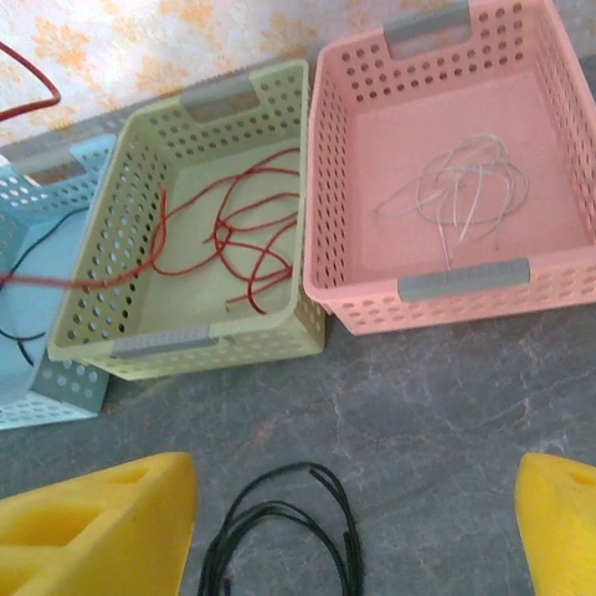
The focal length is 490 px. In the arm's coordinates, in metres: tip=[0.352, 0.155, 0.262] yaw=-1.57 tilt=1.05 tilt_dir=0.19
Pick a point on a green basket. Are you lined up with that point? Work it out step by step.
Green basket: pixel (99, 328)
Where the gripper would land, going straight down: (487, 560)
Gap right in the image ≈ -0.296 m
Gap up in the image ≈ 0.179 m
Image right, in the arm's axes = (cos(yaw), sin(yaw)) = (cos(-1.57), sin(-1.57)) = (0.001, -1.000)
Image up, in the arm's axes = (-sin(yaw), cos(yaw)) = (1.000, 0.001)
Move = gap right × image right + gap up × image up = -0.296 × (0.001, -1.000) + 0.179 × (1.000, 0.001) = (0.179, 0.296) m
Target = tip + move = (0.352, 0.155) + (0.179, 0.296) = (0.531, 0.451) m
Length of the move = √(0.179² + 0.296²) = 0.346 m
Lined up (within 0.02 m)? 0.346 ≥ 0.02, so no
